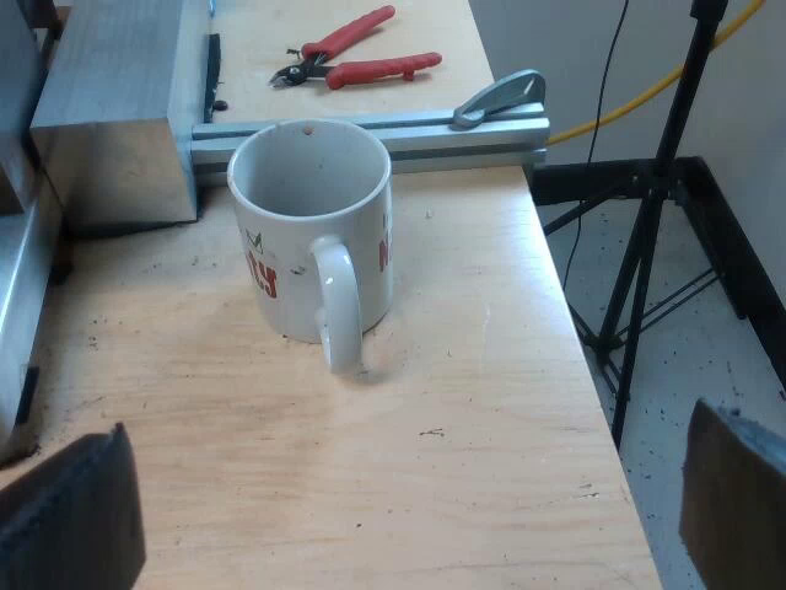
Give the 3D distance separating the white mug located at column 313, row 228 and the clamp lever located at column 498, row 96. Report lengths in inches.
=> 8.8 inches.
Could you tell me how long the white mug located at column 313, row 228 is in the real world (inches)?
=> 4.8 inches.
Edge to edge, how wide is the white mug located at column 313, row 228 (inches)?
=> 3.0 inches.
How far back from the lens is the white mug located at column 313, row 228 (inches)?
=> 14.2 inches.
